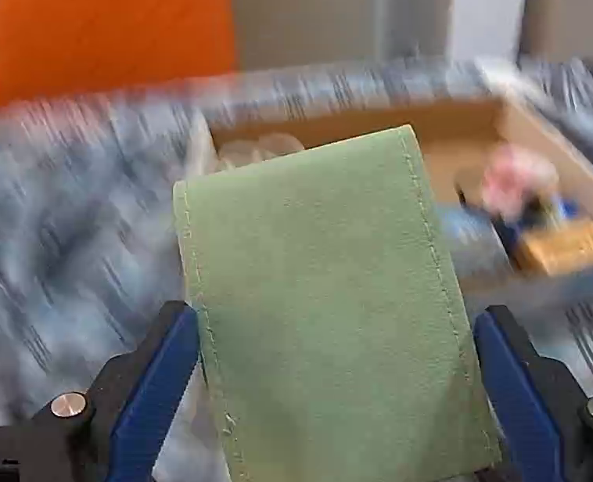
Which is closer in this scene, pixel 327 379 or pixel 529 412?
pixel 529 412

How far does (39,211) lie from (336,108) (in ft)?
0.71

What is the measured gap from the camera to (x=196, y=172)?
0.913ft

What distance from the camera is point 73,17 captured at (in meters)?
0.50

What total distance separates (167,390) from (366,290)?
54 mm

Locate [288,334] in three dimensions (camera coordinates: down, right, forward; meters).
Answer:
(0.024, -0.002, 0.120)

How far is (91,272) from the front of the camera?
0.854 ft

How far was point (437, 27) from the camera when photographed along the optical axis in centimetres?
122.9

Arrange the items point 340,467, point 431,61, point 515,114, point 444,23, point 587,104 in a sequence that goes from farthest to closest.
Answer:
1. point 431,61
2. point 444,23
3. point 587,104
4. point 515,114
5. point 340,467

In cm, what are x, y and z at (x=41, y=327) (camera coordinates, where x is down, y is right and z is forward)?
(5.1, -14.2, 24.0)

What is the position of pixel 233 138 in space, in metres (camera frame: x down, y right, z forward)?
(-0.072, -0.046, 0.338)

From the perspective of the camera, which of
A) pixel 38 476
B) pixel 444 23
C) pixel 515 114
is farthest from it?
pixel 444 23

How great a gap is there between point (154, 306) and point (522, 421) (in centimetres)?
21.1

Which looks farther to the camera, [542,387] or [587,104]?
[587,104]

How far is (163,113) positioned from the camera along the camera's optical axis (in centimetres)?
41.0

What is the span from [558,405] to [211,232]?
9.5 centimetres

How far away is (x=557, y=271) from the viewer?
0.681 ft

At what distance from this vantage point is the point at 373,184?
12.5cm

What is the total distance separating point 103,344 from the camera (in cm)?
22.0

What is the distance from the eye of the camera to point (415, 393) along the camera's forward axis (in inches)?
4.40

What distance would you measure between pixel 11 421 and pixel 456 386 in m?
0.18

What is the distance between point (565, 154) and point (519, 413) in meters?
0.26

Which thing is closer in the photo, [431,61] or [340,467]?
[340,467]
